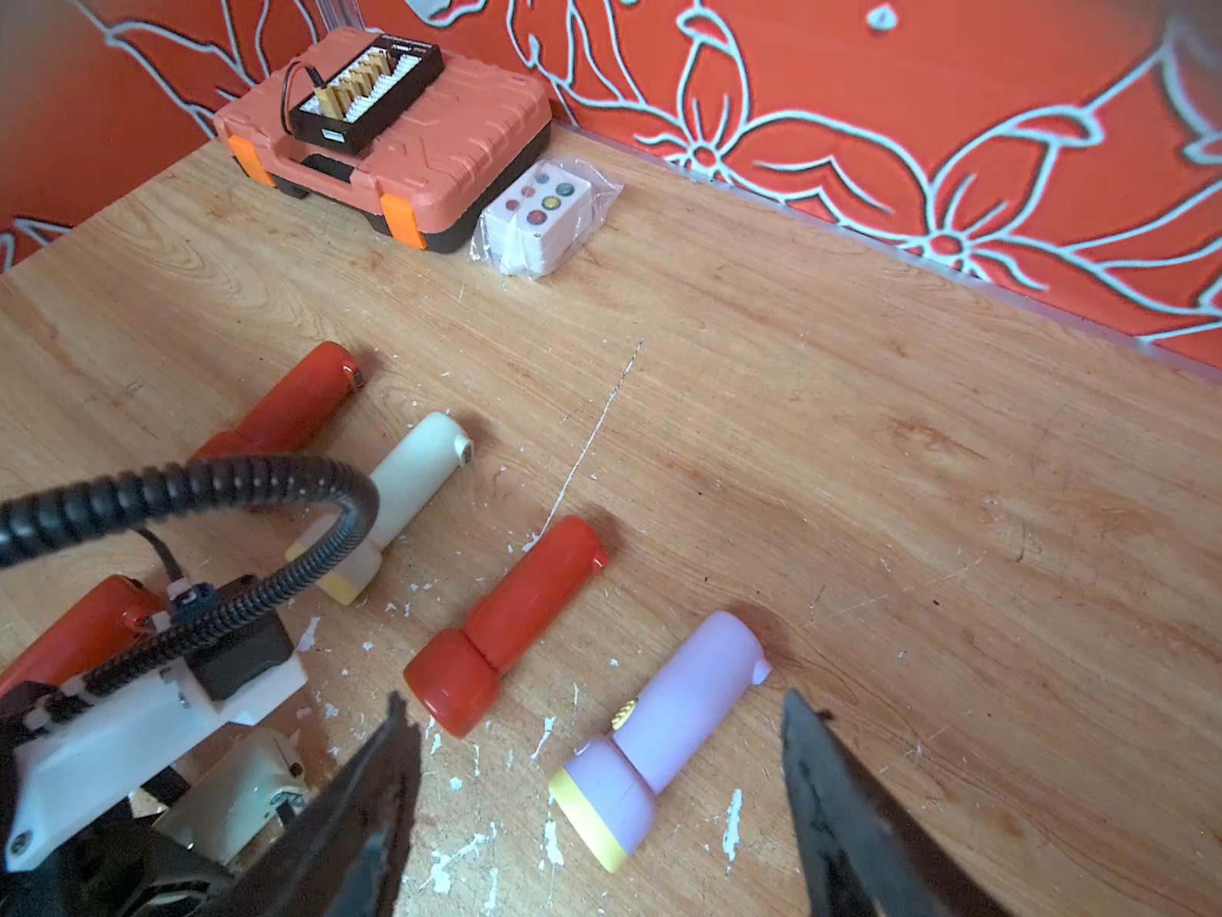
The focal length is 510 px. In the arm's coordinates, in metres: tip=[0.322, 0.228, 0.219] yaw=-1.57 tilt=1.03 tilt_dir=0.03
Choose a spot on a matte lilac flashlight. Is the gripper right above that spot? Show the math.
Matte lilac flashlight: pixel (625, 766)
Going straight down, the gripper lands at: (612, 773)
Error right in the image ≈ 0.006 m
Error up in the image ≈ 0.003 m
Image right, in the arm's axes = (cos(yaw), sin(yaw)) = (cos(-1.57), sin(-1.57)) = (0.001, -1.000)
Image up, in the arm's axes = (-sin(yaw), cos(yaw)) = (1.000, 0.001)
Move = error right × image right + error up × image up = 0.006 × (0.001, -1.000) + 0.003 × (1.000, 0.001) = (0.003, -0.006) m
Target = tip + move = (0.322, 0.228) + (0.003, -0.006) = (0.325, 0.222) m
Distance to move = √(0.003² + (-0.006)²) = 0.007 m
Lined up (within 0.02 m)? 0.007 < 0.02, so yes
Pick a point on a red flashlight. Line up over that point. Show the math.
Red flashlight: pixel (453, 676)
Going straight down, the gripper lands at: (612, 773)
Error right in the image ≈ -0.080 m
Error up in the image ≈ 0.038 m
Image right, in the arm's axes = (cos(yaw), sin(yaw)) = (cos(-1.57), sin(-1.57)) = (0.001, -1.000)
Image up, in the arm's axes = (-sin(yaw), cos(yaw)) = (1.000, 0.001)
Move = error right × image right + error up × image up = -0.080 × (0.001, -1.000) + 0.038 × (1.000, 0.001) = (0.038, 0.080) m
Target = tip + move = (0.322, 0.228) + (0.038, 0.080) = (0.360, 0.308) m
Distance to move = √(0.038² + 0.080²) = 0.089 m
Lined up before the move (within 0.02 m)? 0.089 ≥ 0.02, so no
